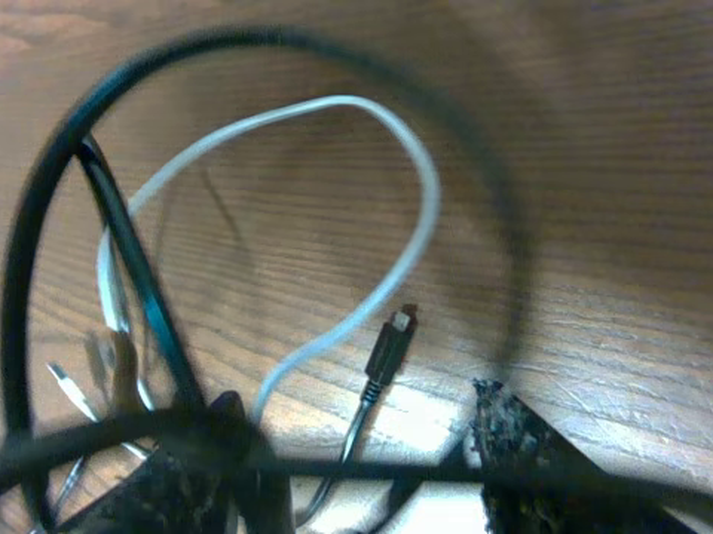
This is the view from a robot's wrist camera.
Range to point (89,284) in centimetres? Roughly 27.8cm from the viewpoint.
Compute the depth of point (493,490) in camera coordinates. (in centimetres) 8.3cm, roughly.
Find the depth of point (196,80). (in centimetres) The camera is 23.6cm from point (196,80).
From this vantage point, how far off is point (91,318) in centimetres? Roughly 27.7cm from the viewpoint.
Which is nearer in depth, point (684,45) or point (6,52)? That would be point (684,45).
